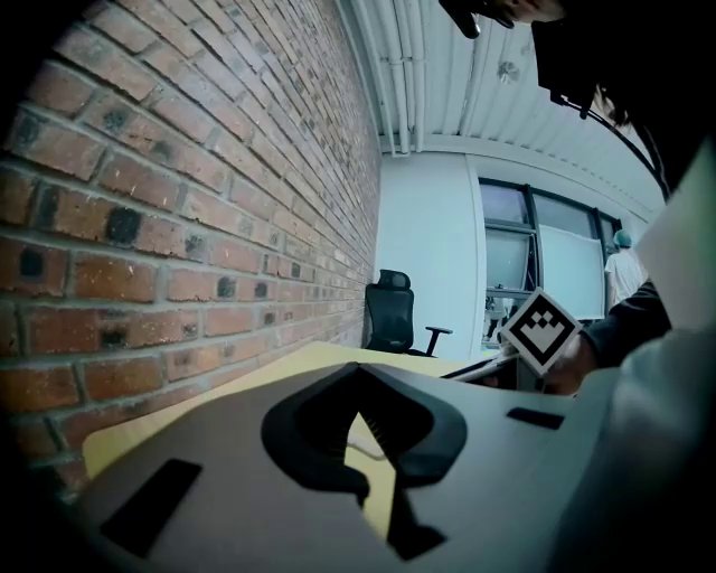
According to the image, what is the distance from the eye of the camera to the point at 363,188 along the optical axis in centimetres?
105.8

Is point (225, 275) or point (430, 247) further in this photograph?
point (430, 247)

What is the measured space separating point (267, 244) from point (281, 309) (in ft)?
0.538

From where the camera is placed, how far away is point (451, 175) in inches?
63.62

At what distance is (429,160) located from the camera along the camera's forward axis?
1.692 metres

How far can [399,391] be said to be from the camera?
70mm

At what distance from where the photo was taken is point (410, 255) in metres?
1.667

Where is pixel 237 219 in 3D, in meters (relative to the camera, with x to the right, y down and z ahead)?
(-0.213, -0.114, 0.257)

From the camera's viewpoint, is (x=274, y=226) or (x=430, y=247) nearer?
(x=274, y=226)

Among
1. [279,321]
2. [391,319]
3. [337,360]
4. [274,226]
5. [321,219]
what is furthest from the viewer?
[391,319]

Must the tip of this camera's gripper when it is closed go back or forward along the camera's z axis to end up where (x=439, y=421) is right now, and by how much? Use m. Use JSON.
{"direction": "back", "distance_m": 0.063}

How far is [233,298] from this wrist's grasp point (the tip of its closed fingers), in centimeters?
27.9

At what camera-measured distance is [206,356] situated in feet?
0.685

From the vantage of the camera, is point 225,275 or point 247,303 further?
point 247,303

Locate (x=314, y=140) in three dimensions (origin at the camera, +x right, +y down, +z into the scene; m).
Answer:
(-0.134, -0.466, 0.444)

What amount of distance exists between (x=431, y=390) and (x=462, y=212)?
2033mm

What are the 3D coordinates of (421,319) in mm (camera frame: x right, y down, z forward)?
(642, 358, 1582)

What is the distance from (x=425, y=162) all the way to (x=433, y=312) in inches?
69.25

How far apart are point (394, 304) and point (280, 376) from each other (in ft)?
4.088

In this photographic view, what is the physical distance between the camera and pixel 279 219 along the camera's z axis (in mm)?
364

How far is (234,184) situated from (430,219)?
179.8cm

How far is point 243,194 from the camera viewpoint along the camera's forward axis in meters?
0.257

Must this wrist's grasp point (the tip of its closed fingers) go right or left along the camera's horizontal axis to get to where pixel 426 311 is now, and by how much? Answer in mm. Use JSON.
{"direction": "right", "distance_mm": 688}

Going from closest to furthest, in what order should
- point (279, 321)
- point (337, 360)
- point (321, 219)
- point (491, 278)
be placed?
1. point (279, 321)
2. point (337, 360)
3. point (321, 219)
4. point (491, 278)

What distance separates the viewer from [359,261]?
1.131 m

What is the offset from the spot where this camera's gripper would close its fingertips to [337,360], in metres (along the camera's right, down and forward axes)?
(-0.059, 0.159, 0.325)

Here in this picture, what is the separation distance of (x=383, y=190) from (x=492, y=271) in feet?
5.511
